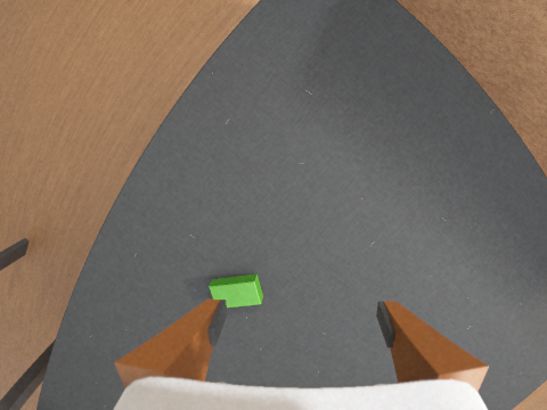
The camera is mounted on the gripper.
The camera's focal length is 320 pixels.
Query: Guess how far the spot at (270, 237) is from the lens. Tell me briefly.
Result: 13.0 inches, roughly.
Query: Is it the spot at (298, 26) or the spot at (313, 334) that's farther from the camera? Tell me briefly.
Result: Probably the spot at (313, 334).
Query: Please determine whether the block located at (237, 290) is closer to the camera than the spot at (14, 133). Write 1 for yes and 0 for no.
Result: 1
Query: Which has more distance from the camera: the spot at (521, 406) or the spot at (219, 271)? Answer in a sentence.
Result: That would be the spot at (521, 406).
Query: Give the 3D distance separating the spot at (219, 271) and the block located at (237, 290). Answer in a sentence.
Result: It's about 1.3 inches.
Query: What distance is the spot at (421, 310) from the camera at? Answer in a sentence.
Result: It's roughly 13.3 inches from the lens.
